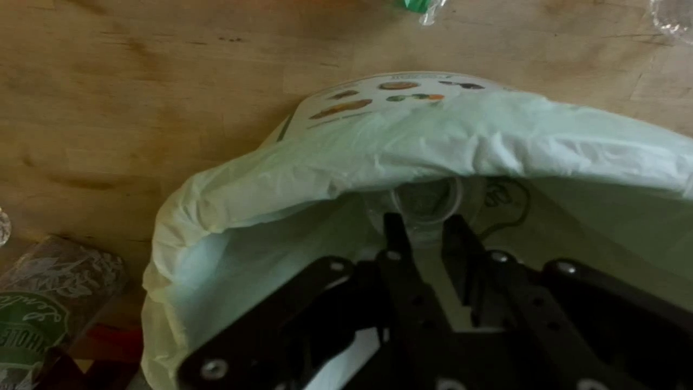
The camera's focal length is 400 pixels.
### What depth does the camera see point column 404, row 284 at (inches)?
4.2in

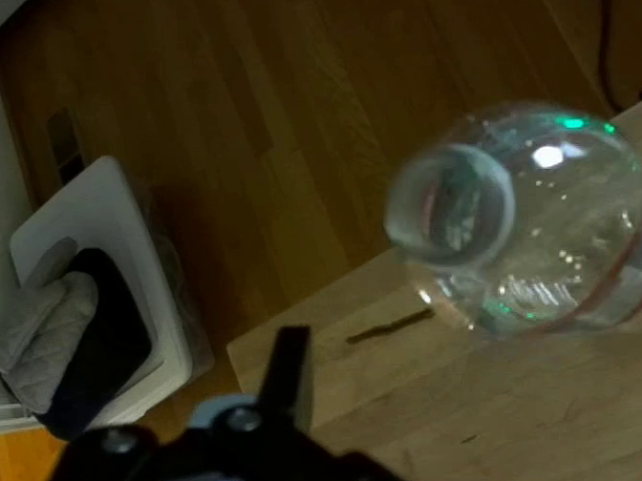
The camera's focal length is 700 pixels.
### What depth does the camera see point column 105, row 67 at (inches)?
73.5in

